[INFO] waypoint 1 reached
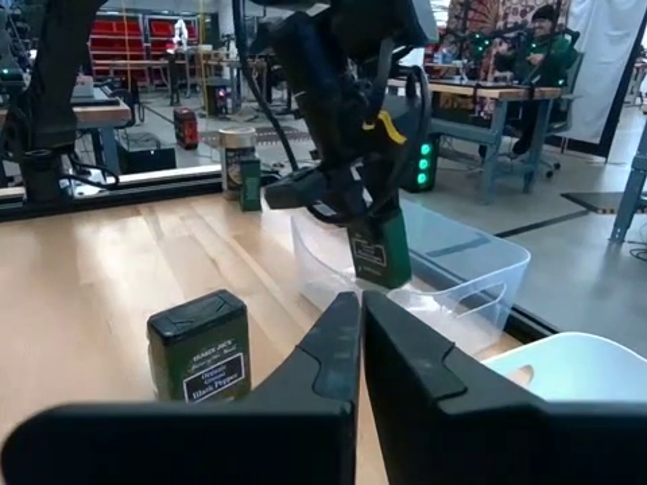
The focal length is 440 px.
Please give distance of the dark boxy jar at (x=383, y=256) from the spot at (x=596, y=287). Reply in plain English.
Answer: It's about 2.35 metres.
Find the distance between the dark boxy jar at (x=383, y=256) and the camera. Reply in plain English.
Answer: The depth is 0.44 metres.
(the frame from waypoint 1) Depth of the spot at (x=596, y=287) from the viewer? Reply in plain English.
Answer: Approximately 2.33 metres.
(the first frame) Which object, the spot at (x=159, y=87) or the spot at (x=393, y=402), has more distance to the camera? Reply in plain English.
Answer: It's the spot at (x=159, y=87).
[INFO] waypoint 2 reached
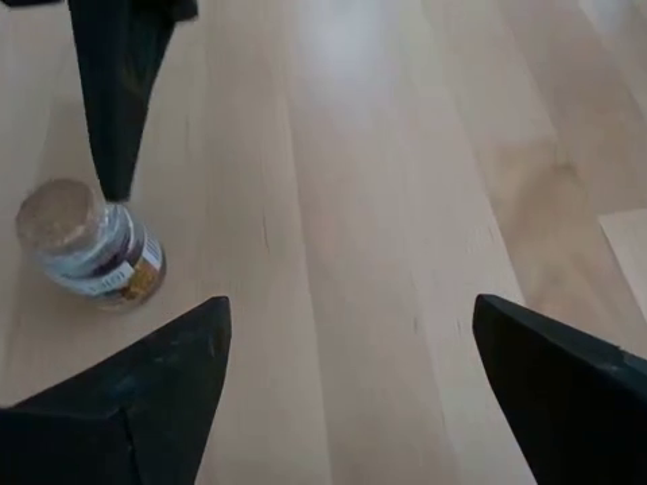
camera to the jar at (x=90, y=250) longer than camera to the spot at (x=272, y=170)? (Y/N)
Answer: N
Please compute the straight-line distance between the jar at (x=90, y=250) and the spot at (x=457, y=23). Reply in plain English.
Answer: Around 0.25 metres.
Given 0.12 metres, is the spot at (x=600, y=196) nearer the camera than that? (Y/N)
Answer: N
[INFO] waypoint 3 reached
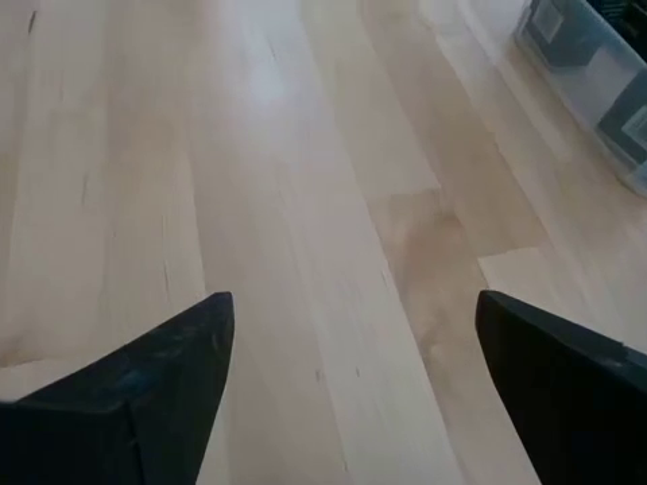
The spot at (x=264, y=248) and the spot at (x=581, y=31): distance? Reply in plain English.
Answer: About 0.24 metres, straight-line.
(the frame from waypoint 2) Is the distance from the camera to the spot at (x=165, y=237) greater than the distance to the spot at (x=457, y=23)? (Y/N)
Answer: N
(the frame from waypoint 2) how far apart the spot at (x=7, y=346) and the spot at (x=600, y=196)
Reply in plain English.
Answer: 0.29 metres
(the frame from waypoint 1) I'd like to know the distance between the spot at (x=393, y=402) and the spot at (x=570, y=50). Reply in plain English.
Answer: Around 4.14 metres, point to point.
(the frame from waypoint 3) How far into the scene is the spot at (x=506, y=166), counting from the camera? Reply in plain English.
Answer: It's 0.27 metres away.
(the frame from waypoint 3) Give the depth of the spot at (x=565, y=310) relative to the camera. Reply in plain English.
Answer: About 0.22 metres.
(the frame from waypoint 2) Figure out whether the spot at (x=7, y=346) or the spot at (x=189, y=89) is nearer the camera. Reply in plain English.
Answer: The spot at (x=7, y=346) is nearer.
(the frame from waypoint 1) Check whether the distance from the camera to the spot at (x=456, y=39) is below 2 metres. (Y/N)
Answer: N
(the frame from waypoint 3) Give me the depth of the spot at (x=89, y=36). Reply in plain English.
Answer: Roughly 0.31 metres from the viewpoint.
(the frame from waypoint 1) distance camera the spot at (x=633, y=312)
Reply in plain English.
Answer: 2.12 metres or so.
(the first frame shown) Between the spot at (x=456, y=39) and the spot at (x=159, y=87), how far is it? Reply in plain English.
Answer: Straight line: 3.23 metres.
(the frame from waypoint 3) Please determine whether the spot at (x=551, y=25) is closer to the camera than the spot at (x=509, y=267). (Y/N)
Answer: N
